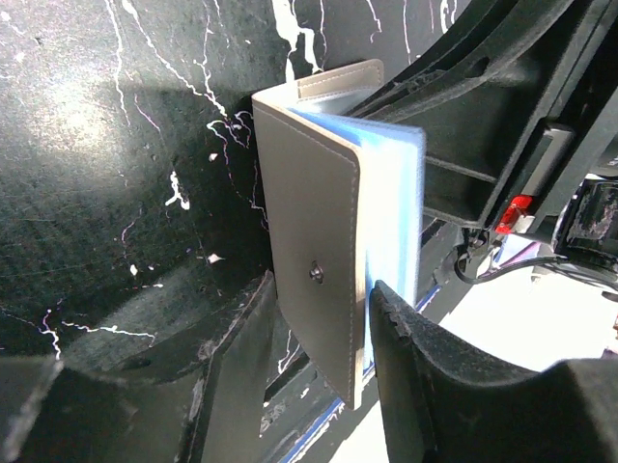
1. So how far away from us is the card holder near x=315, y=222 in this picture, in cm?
14.8
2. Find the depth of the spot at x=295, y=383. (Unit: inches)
10.3
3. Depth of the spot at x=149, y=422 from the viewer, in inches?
2.0
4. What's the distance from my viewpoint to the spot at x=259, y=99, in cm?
15.5
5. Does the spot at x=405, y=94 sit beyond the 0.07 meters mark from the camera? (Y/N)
Y
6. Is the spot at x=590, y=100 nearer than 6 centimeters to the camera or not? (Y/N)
N
